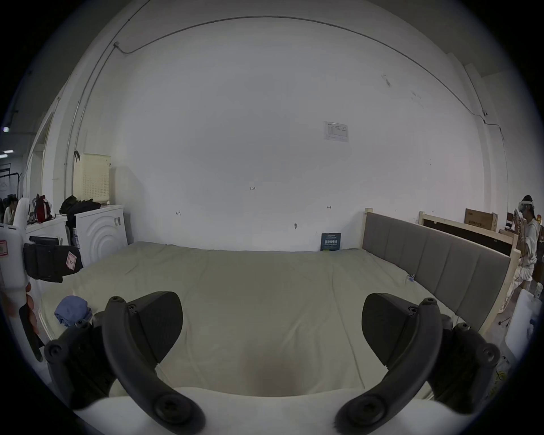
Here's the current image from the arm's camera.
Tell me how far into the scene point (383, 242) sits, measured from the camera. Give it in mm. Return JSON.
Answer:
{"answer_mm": 903}
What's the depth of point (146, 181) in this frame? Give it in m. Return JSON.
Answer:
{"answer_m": 1.164}
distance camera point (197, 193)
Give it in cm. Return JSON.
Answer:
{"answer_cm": 119.6}
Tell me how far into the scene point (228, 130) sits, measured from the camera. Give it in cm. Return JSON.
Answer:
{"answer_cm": 113.0}
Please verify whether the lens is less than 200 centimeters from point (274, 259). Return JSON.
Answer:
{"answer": true}
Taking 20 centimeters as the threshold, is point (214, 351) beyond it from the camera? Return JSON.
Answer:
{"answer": true}
